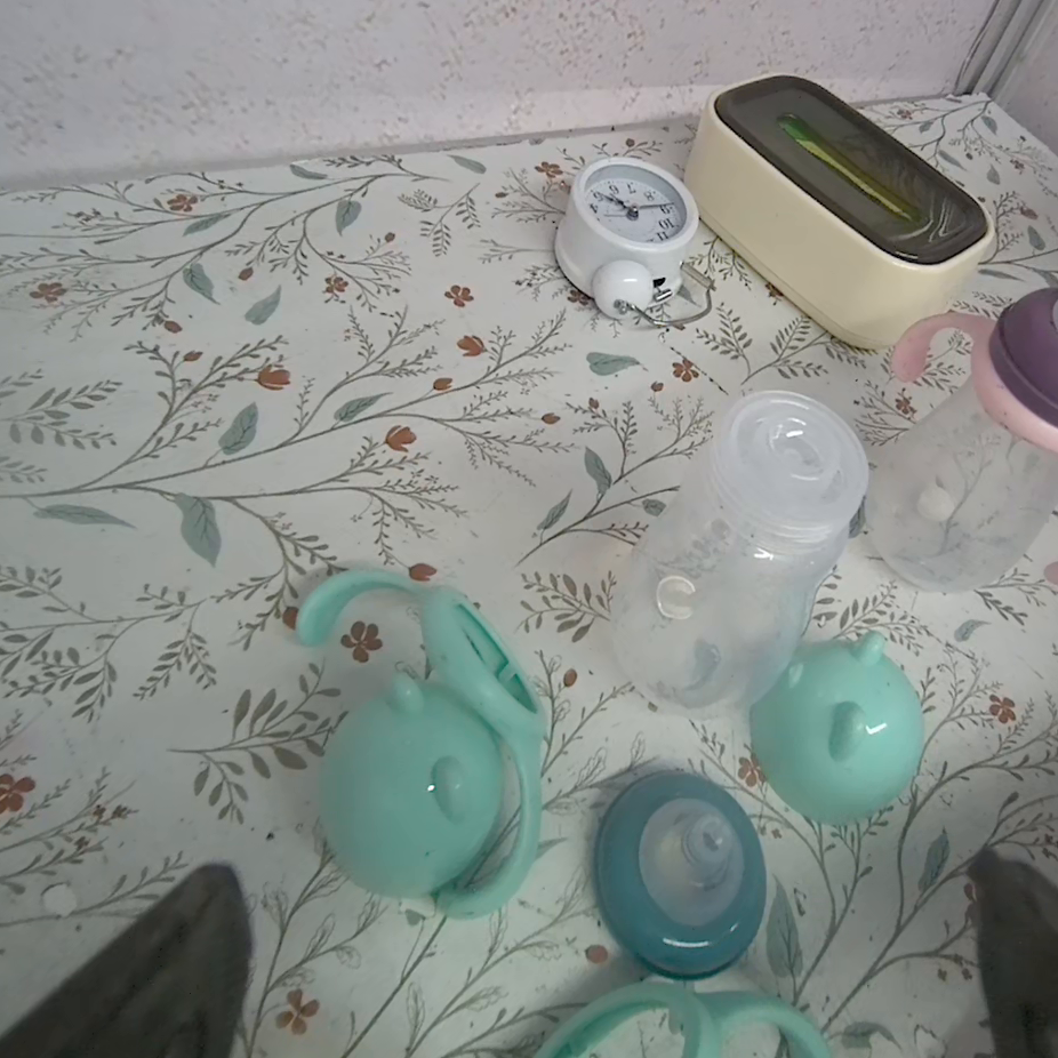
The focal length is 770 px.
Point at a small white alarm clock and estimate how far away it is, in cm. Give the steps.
Pixel: (627, 227)
Edge pixels: (558, 230), (690, 246)
Apparent span = √((690 - 558)² + (246 - 230)²) = 133 px
Real span ≈ 7.9 cm
Distance = focal length · real span / apparent span = 770 · 7.9 / 133 = 45.7 cm
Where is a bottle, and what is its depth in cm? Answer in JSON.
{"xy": [1054, 399], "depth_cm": 31.4}
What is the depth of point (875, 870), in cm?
31.3
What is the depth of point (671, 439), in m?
0.419
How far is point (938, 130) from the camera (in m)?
0.690
